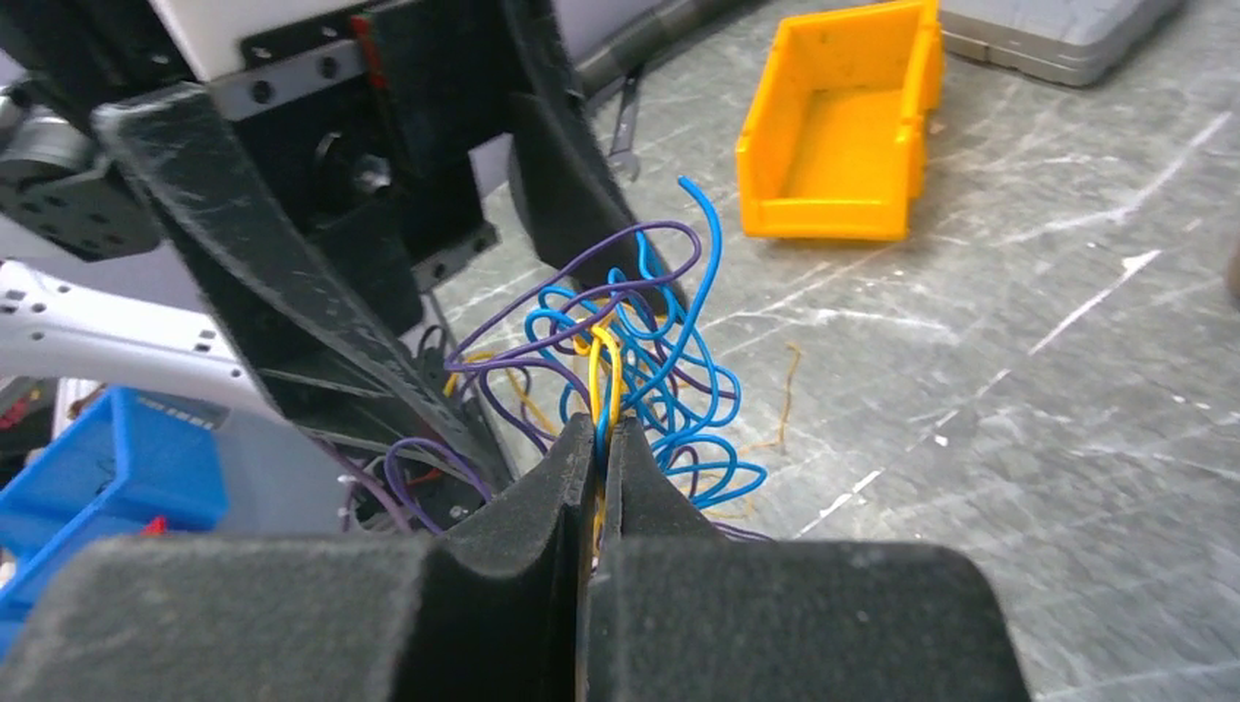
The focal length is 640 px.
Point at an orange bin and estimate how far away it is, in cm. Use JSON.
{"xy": [832, 135], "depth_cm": 53.4}
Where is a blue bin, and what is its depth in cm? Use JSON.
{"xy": [126, 471], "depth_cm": 57.2}
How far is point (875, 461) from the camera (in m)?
0.401
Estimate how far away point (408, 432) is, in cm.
18.5
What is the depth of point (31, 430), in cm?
97.8
